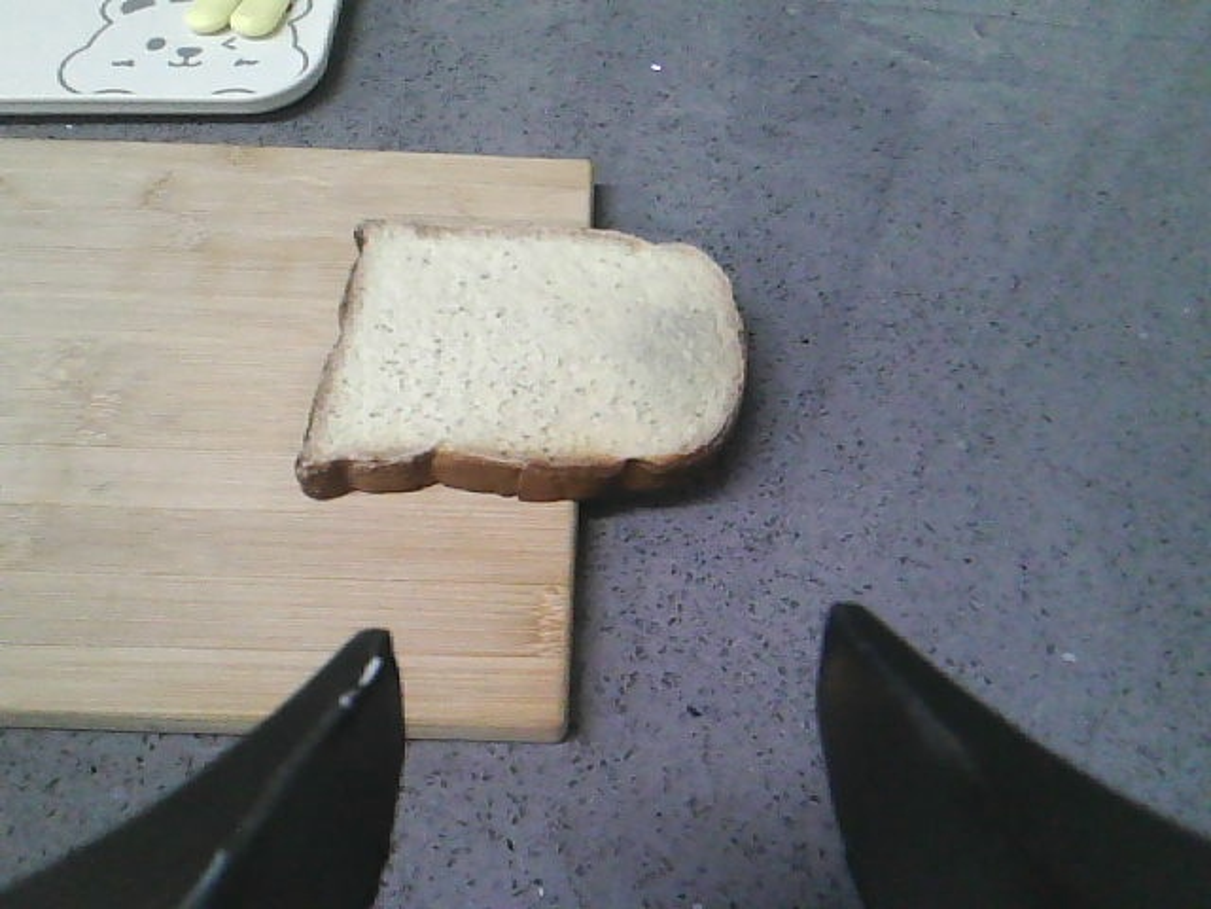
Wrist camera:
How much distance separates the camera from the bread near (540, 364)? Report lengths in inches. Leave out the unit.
12.1

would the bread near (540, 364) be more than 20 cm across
No

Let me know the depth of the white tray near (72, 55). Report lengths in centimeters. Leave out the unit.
44.6

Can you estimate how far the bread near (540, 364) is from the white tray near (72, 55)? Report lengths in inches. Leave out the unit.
12.3

